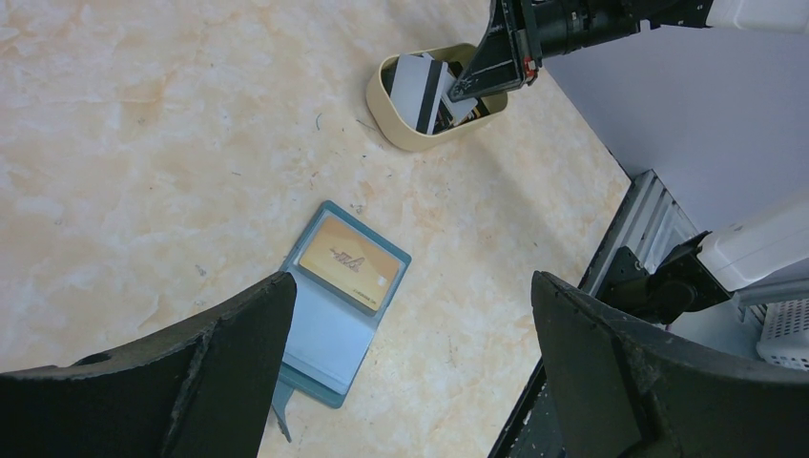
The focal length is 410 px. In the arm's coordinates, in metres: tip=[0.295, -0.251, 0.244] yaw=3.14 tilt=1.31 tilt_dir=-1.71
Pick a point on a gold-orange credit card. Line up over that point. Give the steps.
Gold-orange credit card: at (343, 258)
Where the gripper would land: (284, 352)
Gap right in the picture: about 0.042 m
Gap up in the picture: about 0.086 m
Picture right, in the arm's axes = (cos(yaw), sin(yaw)) = (cos(3.14), sin(3.14)) = (-1.000, 0.002)
Picture up, in the arm's axes = (-sin(yaw), cos(yaw)) = (-0.002, -1.000)
Move = gap right * picture right + gap up * picture up = 0.042 * (-1.000, 0.002) + 0.086 * (-0.002, -1.000) = (-0.042, -0.086) m
Goal = tip + move = (0.295, -0.251) + (-0.042, -0.086) = (0.253, -0.337) m
Distance to move = sqrt((-0.042)^2 + (-0.086)^2) = 0.096 m
Lined up already (within 0.02 m)? 0.096 >= 0.02, so no
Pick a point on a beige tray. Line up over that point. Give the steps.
Beige tray: at (411, 140)
Where the gripper would land: (284, 352)
Gap right in the picture: about 0.104 m
Gap up in the picture: about 0.227 m
Picture right, in the arm's axes = (cos(yaw), sin(yaw)) = (cos(3.14), sin(3.14)) = (-1.000, 0.002)
Picture up, in the arm's axes = (-sin(yaw), cos(yaw)) = (-0.002, -1.000)
Move = gap right * picture right + gap up * picture up = 0.104 * (-1.000, 0.002) + 0.227 * (-0.002, -1.000) = (-0.104, -0.227) m
Goal = tip + move = (0.295, -0.251) + (-0.104, -0.227) = (0.191, -0.478) m
Distance to move = sqrt((-0.104)^2 + (-0.227)^2) = 0.250 m
Lined up already (within 0.02 m)? 0.250 >= 0.02, so no
